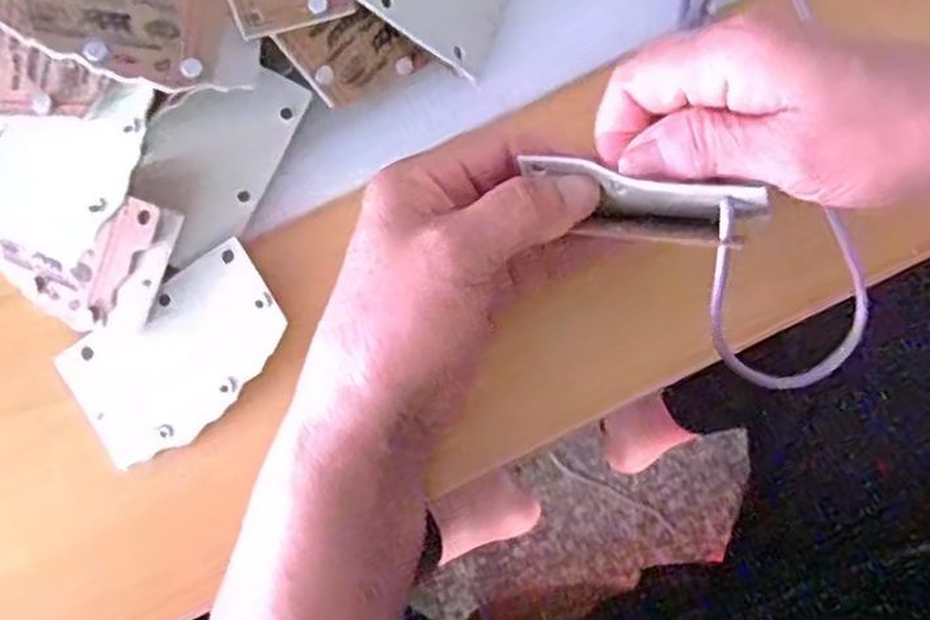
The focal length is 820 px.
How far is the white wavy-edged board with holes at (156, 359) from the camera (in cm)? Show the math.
Edge pixels: (88, 420), (272, 294)
Actual size ≈ 8.6 cm
Size in the image = √((272 − 88)² + (420 − 294)²) = 223 px
Distance = focal length × actual size ÷ size in the image = 820 × 8.6 ÷ 223 = 31.6 cm
